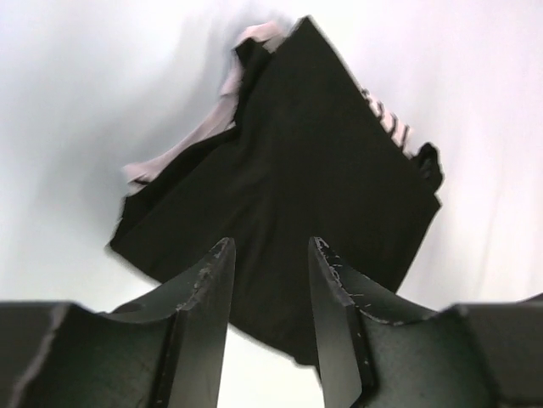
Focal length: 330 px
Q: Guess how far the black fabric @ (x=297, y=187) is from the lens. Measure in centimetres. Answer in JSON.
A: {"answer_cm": 24.4}
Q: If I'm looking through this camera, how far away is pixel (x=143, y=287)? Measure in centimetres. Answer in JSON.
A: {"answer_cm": 21.7}
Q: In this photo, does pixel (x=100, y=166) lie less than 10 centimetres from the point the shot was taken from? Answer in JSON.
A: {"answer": false}
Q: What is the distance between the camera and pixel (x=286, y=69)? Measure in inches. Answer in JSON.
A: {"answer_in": 8.9}
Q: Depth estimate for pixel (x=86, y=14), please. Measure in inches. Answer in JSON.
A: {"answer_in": 7.6}
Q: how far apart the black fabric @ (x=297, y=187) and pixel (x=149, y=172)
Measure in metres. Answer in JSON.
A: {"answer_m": 0.102}
